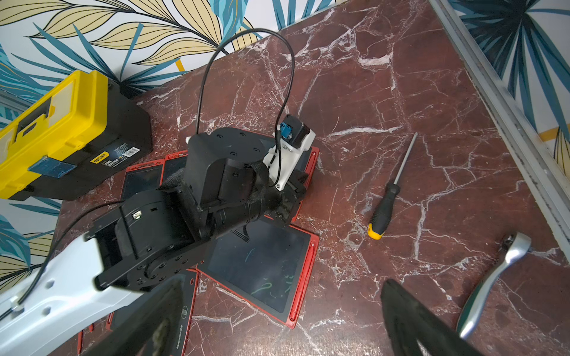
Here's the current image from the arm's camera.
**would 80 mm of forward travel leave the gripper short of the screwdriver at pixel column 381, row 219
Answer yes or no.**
yes

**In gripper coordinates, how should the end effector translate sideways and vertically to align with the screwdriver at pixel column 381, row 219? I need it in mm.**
right: 152; down: 105

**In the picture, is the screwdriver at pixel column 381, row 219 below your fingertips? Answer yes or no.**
no

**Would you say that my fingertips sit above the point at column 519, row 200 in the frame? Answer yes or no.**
no

